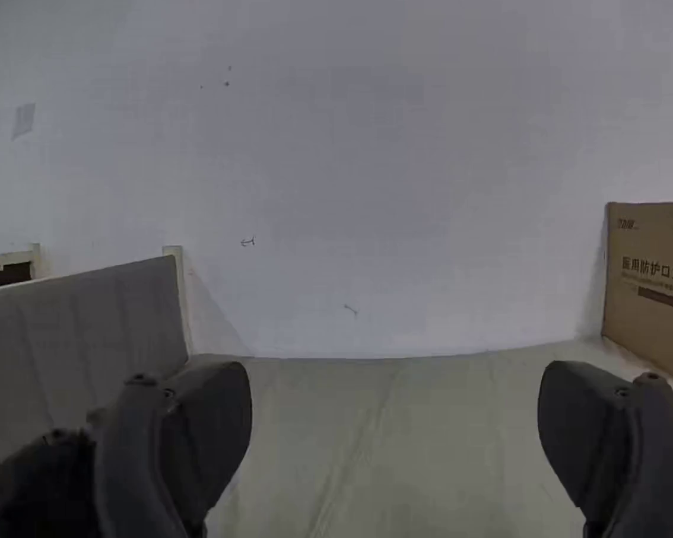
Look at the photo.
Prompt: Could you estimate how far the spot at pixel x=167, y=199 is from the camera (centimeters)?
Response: 110

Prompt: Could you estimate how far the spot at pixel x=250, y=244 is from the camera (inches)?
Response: 43

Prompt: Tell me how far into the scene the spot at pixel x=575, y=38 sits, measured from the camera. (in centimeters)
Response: 80

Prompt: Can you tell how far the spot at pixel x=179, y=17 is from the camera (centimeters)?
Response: 99

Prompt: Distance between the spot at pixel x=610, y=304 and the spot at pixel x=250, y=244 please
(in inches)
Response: 50

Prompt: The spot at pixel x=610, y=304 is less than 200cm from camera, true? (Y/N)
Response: Y

